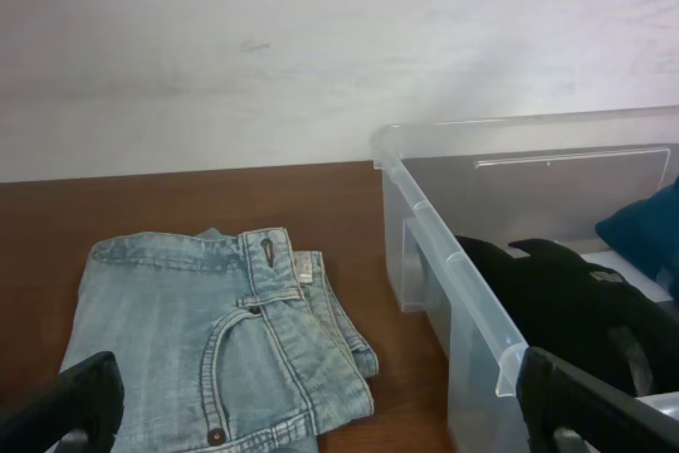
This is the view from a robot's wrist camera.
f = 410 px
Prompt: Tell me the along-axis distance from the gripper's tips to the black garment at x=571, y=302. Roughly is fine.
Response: 14cm.

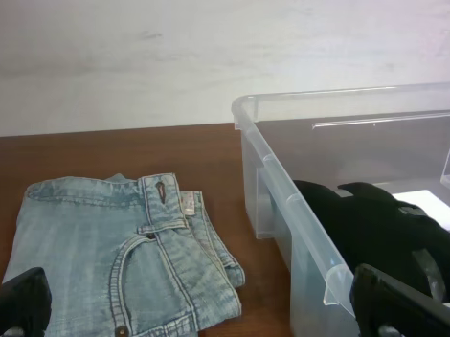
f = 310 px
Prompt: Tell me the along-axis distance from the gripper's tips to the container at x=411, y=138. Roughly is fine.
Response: 30cm.

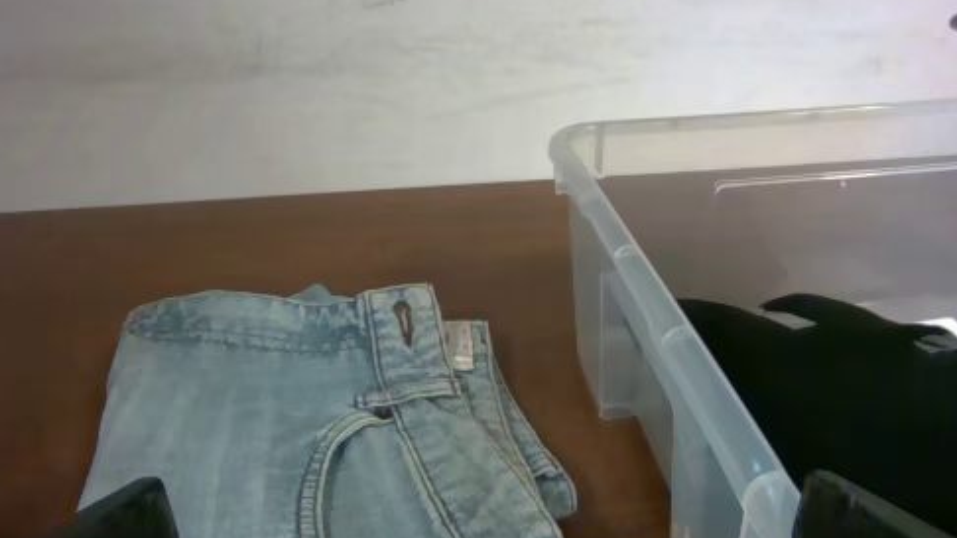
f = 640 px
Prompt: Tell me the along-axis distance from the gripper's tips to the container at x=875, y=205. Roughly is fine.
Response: 29cm.

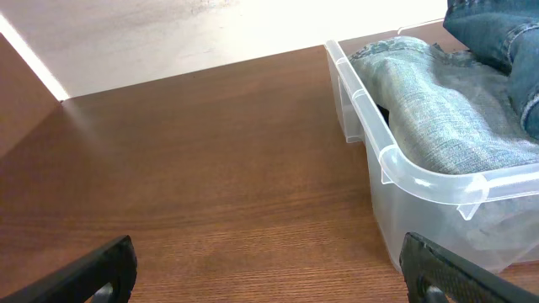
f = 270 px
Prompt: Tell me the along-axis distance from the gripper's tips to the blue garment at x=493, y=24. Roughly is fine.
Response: 17cm.

